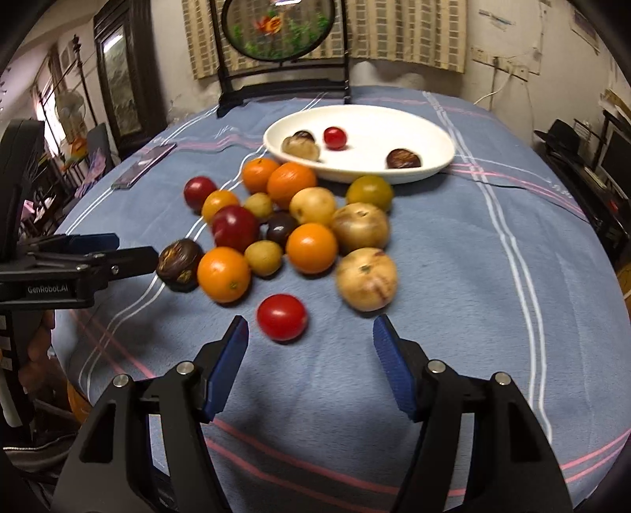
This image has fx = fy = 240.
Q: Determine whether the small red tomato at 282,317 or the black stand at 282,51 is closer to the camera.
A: The small red tomato
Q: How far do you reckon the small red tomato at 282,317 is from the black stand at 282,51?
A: Approx. 0.645 meters
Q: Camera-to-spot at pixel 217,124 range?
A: Approx. 0.475 meters
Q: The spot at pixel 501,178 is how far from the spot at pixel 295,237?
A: Approx. 0.288 meters
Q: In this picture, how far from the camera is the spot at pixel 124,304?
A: Approx. 0.164 meters
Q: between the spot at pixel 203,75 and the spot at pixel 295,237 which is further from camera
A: The spot at pixel 203,75
